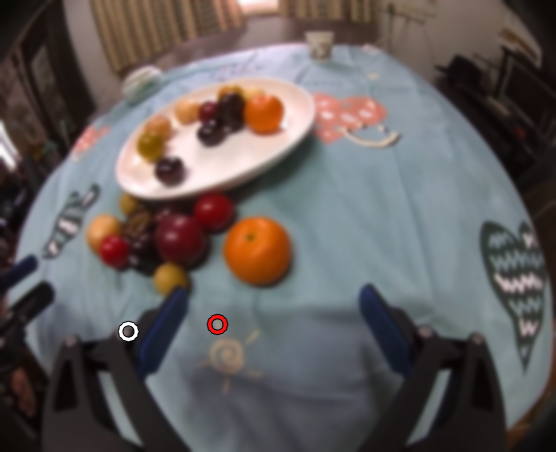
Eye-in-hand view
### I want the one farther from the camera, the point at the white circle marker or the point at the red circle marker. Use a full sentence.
Given the point at the white circle marker and the point at the red circle marker, the farther one from the lens is the point at the red circle marker.

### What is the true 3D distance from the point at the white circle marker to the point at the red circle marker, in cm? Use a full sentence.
The distance from the point at the white circle marker to the point at the red circle marker is 7.7 cm.

